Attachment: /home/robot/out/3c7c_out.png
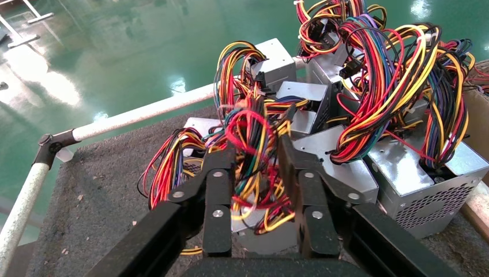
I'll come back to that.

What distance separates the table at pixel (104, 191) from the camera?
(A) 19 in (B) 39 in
A

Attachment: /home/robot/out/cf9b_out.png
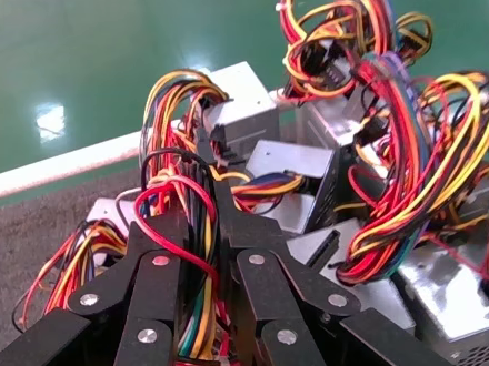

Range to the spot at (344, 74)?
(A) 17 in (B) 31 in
A

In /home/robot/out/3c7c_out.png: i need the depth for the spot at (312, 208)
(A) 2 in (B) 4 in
B

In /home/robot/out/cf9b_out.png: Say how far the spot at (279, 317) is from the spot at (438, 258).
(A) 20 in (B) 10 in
B

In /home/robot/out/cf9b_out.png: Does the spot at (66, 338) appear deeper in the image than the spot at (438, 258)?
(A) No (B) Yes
A

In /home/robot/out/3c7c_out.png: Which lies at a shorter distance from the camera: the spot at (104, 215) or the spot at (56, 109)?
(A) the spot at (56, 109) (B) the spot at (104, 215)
B

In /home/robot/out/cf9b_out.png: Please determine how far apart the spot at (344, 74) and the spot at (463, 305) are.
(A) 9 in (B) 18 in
A

